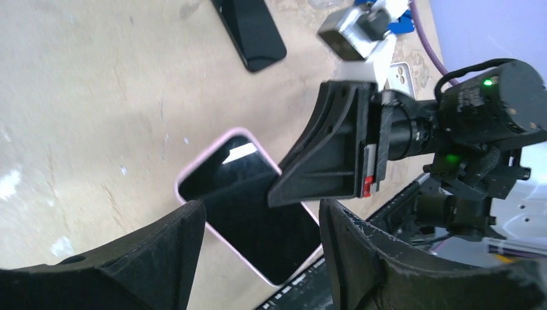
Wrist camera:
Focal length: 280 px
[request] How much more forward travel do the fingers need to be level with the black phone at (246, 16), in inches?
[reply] 11.5 in
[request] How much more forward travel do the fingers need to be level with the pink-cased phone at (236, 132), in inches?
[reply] 3.0 in
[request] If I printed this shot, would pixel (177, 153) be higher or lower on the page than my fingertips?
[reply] Higher
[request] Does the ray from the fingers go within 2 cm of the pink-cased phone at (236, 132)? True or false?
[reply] False
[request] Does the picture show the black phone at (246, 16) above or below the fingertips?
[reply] Above
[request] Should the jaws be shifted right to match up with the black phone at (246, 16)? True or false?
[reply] False
